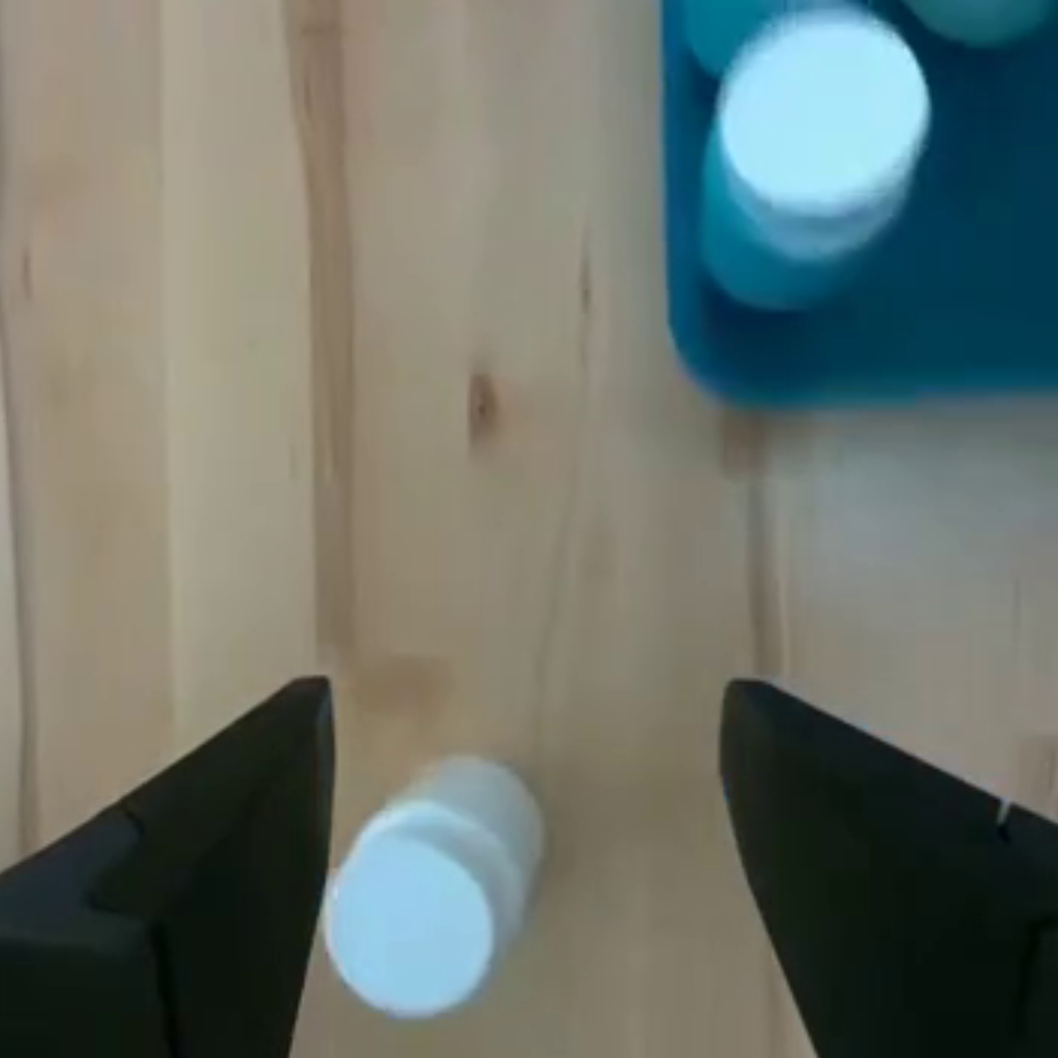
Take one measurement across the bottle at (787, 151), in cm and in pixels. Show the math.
Real span ~ 4.3 cm
Endpoints: (714, 127), (906, 191)
Span in the image = sqrt((906 - 714)**2 + (191 - 127)**2) = 202 px
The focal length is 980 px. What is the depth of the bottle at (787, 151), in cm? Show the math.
Depth = focal length * real span / span in the image = 980 * 4.3 / 202 = 20.9 cm
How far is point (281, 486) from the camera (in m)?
0.310
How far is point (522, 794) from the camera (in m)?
0.281
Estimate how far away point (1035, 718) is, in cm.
25.9
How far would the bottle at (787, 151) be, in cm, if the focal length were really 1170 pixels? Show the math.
Depth = focal length * real span / span in the image = 1170 * 4.3 / 202 = 24.9 cm
